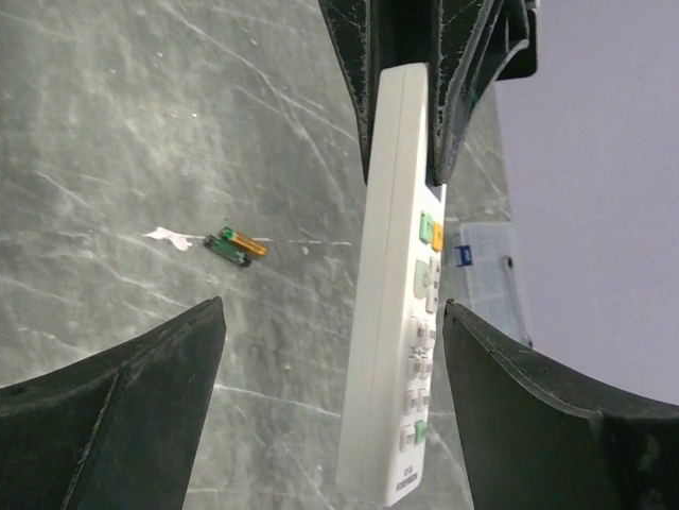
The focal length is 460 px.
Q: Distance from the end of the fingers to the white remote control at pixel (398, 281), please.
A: ~24 millimetres
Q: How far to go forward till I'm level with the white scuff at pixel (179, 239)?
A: ~159 millimetres
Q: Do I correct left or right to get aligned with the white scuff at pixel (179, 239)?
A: left
